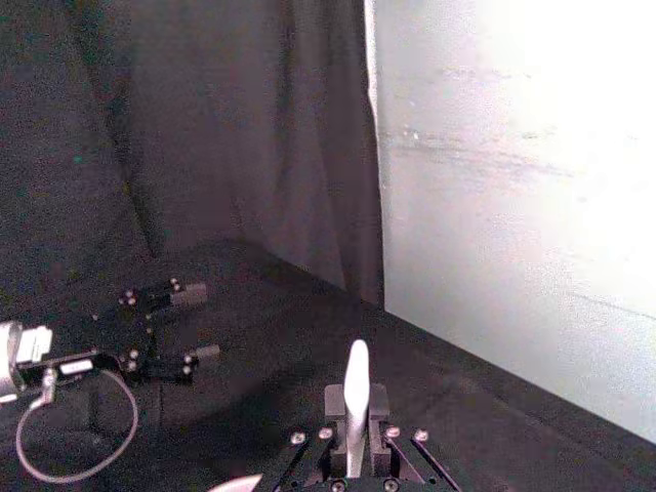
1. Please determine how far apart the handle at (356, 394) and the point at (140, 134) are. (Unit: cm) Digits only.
70.0
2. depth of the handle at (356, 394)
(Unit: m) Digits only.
0.144
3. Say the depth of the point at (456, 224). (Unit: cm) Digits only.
77.2
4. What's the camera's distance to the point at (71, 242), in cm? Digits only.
69.6
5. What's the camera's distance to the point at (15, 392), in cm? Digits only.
31.3
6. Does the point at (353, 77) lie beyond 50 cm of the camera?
Yes
